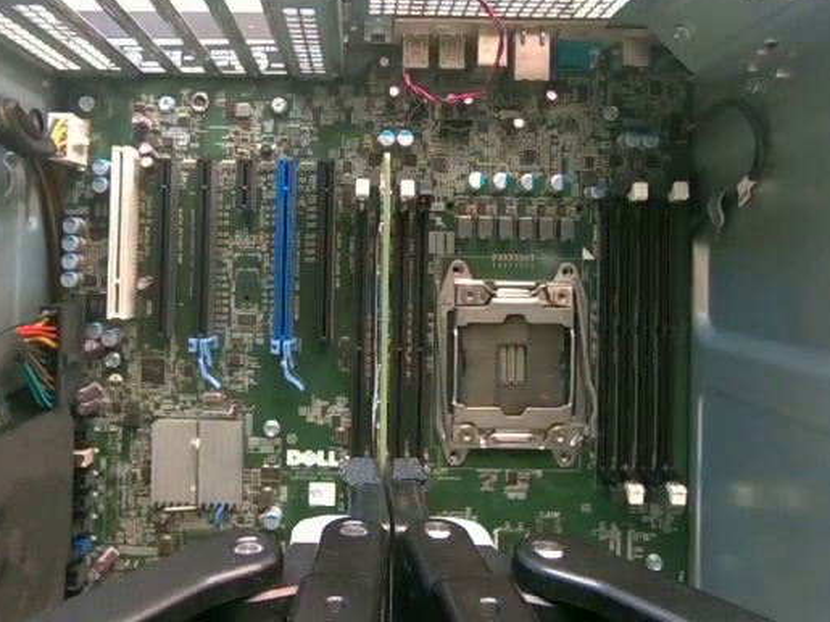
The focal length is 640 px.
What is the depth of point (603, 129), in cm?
32.6
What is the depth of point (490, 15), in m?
0.287
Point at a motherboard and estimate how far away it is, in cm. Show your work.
Position in the image: (327, 274)
Edges: (87, 308), (684, 310)
Size in pixels = sqrt((684 - 87)**2 + (310 - 308)**2) = 597 px
Physical size ~ 30.4 cm
Distance from the camera = focal length * physical size / size in pixels = 640 * 30.4 / 597 = 32.6 cm
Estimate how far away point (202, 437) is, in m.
0.316
